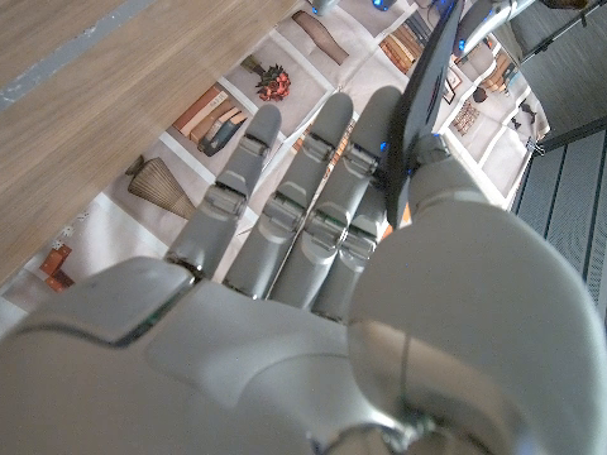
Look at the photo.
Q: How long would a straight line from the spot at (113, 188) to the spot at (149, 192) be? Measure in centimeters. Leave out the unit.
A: 5.6
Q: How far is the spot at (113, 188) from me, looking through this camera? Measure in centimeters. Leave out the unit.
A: 48.3
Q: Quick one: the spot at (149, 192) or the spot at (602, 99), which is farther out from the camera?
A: spot at (602, 99)
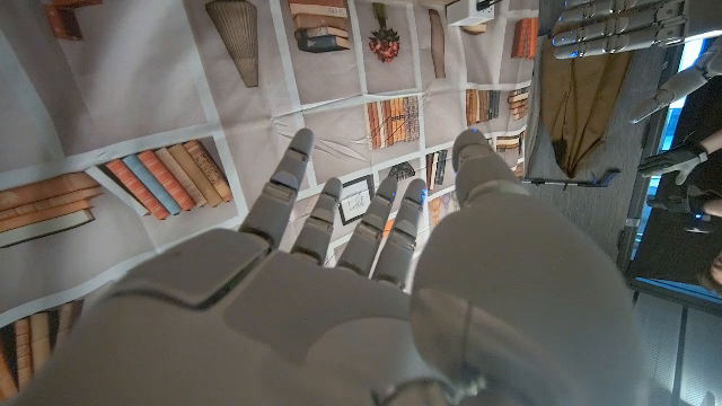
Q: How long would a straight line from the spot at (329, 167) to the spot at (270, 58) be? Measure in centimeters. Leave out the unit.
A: 21.8
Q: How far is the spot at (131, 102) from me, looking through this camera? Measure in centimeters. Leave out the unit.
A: 35.3
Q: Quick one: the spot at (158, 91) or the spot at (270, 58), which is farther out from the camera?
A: spot at (270, 58)
